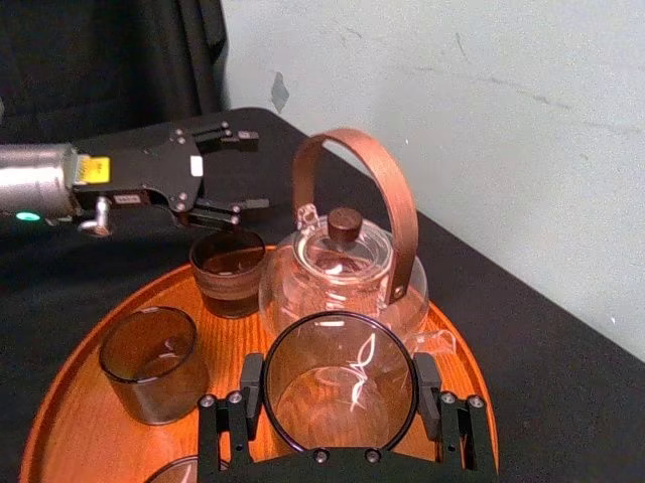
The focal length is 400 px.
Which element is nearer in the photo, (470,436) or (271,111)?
(470,436)

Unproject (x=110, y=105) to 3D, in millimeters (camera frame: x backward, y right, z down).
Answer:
(-877, -478, -318)

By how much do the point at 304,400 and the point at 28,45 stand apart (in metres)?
0.899

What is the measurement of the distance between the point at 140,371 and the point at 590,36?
0.439 metres

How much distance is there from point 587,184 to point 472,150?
0.400 ft

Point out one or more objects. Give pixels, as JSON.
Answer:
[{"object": "glass", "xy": [338, 373]}]

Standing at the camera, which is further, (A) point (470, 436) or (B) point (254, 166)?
(B) point (254, 166)

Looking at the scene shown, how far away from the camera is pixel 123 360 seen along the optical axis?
30.2 cm

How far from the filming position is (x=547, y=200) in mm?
371

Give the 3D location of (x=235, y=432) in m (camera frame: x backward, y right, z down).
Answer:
(-0.144, -0.033, 0.067)

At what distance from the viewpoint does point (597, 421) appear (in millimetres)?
299

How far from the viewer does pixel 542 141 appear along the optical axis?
35.6 centimetres

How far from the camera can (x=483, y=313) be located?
383 mm

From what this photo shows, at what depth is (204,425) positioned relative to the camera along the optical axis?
0.474 ft

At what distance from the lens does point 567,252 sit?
0.373 meters

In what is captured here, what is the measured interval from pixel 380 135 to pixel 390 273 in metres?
0.337

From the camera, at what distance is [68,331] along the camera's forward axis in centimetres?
36.4

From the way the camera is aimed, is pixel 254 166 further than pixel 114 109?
No
